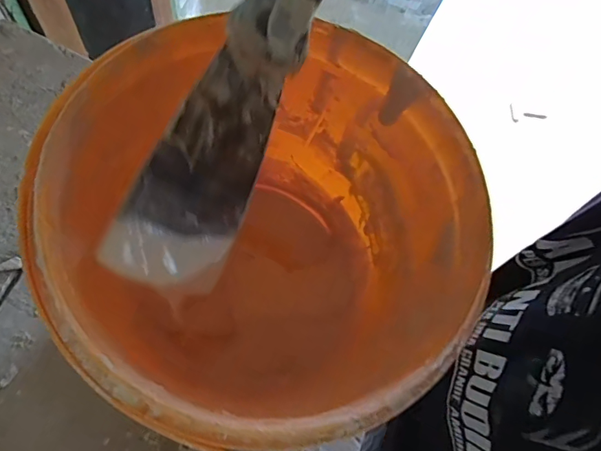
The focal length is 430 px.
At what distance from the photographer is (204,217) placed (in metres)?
0.16

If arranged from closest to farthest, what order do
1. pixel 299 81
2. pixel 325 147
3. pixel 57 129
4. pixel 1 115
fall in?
pixel 57 129 < pixel 299 81 < pixel 325 147 < pixel 1 115

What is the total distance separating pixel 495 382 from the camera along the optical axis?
0.35 meters

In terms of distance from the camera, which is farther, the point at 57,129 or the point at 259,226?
the point at 259,226

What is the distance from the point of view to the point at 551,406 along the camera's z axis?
0.932 ft

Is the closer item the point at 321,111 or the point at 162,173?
the point at 162,173

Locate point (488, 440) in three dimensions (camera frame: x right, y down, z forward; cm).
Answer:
(12.9, 15.2, 33.7)

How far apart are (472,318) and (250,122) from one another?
0.332 ft

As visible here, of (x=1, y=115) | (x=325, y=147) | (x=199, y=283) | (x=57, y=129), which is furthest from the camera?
(x=1, y=115)

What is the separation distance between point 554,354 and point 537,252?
121mm

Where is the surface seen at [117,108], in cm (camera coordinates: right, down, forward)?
(-8.1, -5.2, 17.9)

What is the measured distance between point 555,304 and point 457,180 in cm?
19.1

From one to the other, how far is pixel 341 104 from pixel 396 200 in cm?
5.6

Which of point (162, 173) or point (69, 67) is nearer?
point (162, 173)

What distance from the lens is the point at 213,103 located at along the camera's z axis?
0.503 ft

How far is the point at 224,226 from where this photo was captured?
0.562 feet

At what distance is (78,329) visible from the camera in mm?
129

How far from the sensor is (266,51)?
0.499 feet

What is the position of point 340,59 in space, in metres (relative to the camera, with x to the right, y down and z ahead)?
(0.017, -0.075, 0.196)

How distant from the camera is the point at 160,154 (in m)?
0.15

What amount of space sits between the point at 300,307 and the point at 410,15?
103.3 centimetres

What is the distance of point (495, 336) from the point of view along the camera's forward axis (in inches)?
14.44
